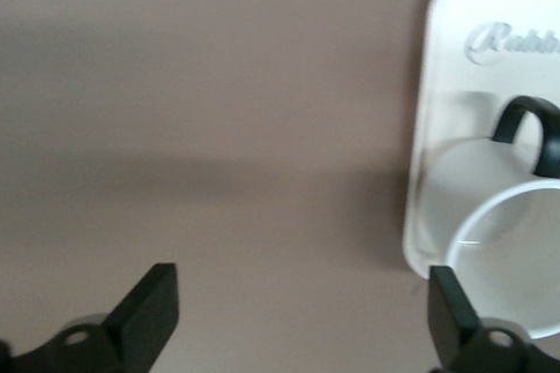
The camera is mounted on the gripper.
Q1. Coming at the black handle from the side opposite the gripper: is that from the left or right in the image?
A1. right

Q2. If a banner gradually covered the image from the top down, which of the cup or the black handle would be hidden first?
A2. the black handle

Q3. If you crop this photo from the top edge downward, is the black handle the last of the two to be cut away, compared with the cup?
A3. no

